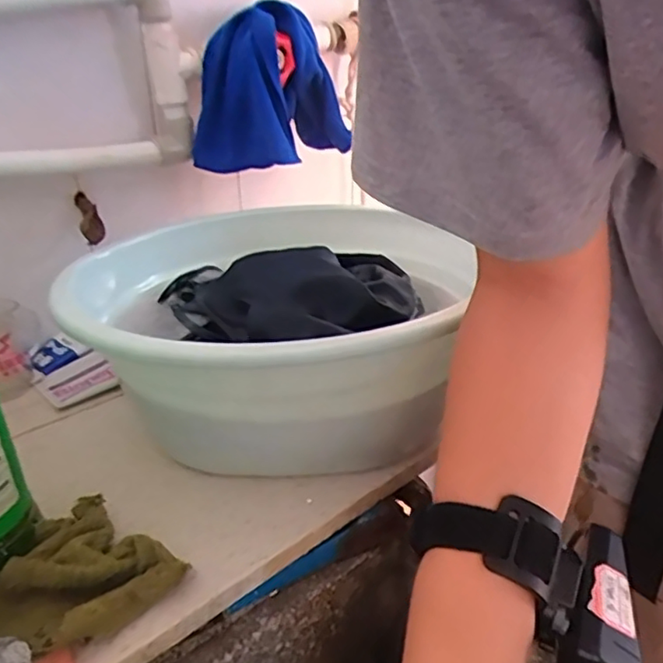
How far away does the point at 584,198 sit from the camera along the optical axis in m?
0.270

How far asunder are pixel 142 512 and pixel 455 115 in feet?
1.117

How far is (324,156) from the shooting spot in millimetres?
847

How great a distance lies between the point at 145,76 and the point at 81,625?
0.535 metres

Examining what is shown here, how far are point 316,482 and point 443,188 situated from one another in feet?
0.805

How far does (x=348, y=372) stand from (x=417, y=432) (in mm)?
108

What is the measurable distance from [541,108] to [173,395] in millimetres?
277

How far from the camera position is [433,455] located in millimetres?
485

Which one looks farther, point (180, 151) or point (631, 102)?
point (180, 151)

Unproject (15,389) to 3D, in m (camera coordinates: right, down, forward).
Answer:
(-0.308, 0.057, 0.594)

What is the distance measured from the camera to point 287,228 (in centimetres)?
67.2

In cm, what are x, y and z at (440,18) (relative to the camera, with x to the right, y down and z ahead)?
(4.0, -11.5, 22.6)

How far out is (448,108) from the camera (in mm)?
257

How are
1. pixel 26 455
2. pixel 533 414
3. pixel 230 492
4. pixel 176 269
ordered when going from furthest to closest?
pixel 176 269, pixel 26 455, pixel 230 492, pixel 533 414

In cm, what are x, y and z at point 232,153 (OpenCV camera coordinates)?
(-10.5, -18.8, 64.9)

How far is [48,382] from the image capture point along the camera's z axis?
0.609 meters

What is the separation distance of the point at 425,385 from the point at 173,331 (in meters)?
0.230

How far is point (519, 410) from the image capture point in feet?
0.920

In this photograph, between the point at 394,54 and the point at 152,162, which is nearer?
the point at 394,54

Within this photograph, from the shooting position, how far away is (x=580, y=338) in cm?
30.1

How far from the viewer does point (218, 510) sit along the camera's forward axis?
43.3 centimetres

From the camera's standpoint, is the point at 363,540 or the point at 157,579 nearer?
the point at 157,579

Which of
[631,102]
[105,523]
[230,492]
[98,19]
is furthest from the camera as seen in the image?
[98,19]
